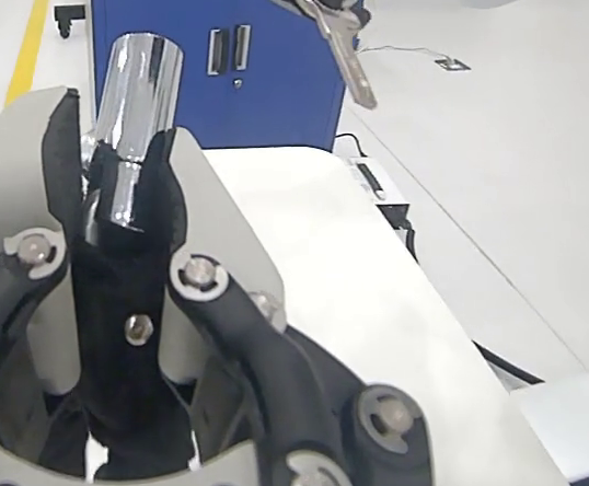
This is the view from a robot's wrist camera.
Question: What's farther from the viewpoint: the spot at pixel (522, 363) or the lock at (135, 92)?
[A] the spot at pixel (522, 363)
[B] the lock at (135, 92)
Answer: A

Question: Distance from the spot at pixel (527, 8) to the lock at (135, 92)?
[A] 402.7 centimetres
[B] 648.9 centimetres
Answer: A

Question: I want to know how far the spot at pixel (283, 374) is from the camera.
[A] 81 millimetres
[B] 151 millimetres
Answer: A

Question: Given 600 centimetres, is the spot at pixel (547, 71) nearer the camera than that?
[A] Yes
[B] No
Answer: A

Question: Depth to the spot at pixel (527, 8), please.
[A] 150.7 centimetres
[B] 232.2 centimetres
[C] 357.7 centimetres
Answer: C

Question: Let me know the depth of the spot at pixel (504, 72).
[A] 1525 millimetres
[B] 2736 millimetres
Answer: B

